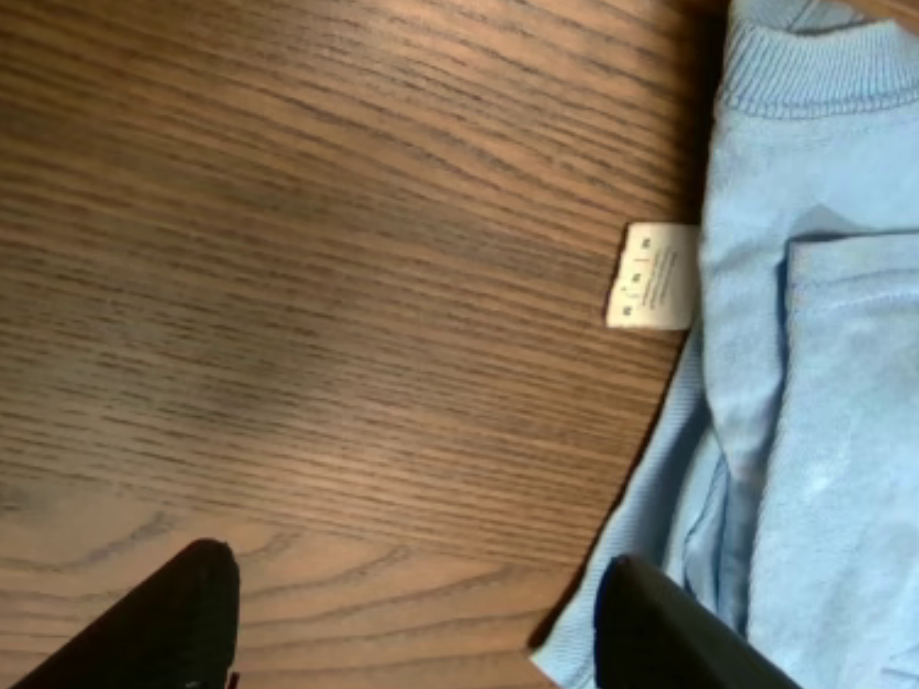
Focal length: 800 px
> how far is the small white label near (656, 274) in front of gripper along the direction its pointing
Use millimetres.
104 millimetres.
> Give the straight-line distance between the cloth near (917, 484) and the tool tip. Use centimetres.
Around 17 centimetres to the cloth near (917, 484).
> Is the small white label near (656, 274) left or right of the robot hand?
The small white label near (656, 274)? right.
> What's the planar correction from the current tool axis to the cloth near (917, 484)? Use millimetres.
Shift 127 millimetres right and 59 millimetres down.
